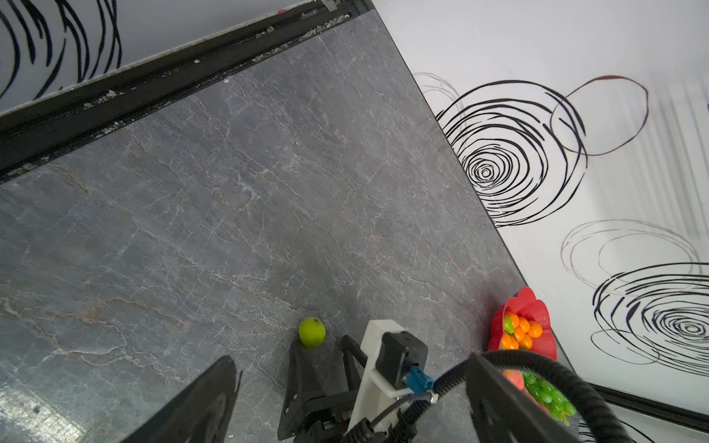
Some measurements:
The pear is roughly 30 millimeters across.
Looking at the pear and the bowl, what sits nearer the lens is the pear.
